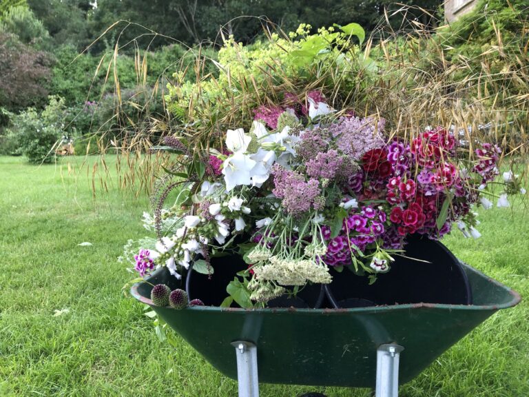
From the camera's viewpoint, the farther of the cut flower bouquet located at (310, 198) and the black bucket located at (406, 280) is the black bucket.
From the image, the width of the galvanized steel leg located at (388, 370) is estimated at 34 mm.
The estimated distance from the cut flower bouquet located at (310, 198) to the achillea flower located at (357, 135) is 152 mm.
